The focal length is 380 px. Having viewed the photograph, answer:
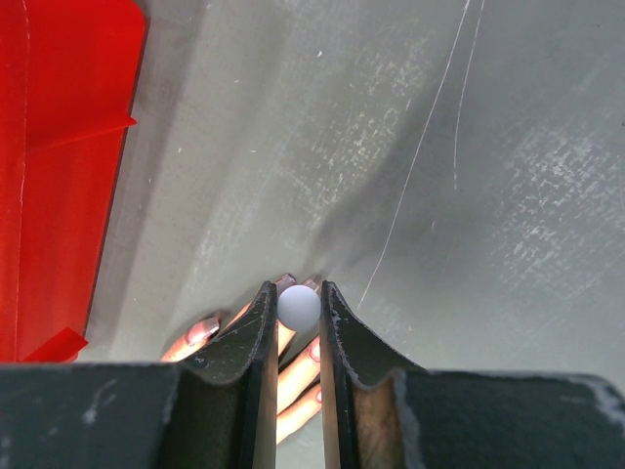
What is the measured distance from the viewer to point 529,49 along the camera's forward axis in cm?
11.6

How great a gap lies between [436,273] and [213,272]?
0.114 metres

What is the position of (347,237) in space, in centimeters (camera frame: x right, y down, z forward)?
(1.5, 0.0, 16.8)

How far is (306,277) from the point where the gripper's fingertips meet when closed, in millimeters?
36

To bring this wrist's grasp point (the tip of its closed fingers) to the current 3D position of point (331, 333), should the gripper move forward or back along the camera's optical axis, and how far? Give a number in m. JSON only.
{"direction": "back", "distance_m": 0.054}

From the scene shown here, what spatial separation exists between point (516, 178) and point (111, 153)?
17.2 centimetres

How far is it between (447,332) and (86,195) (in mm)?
178

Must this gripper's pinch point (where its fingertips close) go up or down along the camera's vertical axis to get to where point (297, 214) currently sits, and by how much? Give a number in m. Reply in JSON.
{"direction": "up", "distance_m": 0.031}

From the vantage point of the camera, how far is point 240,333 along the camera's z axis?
0.093 metres

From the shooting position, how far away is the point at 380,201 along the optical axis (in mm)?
155

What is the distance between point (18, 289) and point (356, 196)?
6.20 inches

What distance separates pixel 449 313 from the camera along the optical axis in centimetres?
16.6

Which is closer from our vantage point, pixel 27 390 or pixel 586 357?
pixel 27 390

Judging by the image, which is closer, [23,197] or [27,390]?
[27,390]

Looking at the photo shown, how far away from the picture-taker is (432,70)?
5.05 inches

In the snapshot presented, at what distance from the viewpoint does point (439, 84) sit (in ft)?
0.424

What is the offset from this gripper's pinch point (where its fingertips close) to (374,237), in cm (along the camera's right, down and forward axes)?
(3.0, -2.0, 1.4)

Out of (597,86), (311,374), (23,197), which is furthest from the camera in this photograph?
(311,374)

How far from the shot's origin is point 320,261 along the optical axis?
0.583 ft

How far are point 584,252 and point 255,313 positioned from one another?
0.388 ft

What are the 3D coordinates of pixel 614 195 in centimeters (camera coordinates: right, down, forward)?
(10.0, -1.4, 12.5)

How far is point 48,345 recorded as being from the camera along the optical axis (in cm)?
24.1

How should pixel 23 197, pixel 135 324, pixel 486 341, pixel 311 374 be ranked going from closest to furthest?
pixel 23 197, pixel 486 341, pixel 311 374, pixel 135 324

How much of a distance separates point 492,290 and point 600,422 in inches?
5.21

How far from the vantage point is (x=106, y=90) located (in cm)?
15.2

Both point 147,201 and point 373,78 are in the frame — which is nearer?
point 373,78

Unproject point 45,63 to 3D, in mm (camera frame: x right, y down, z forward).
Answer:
(-84, -55, 119)
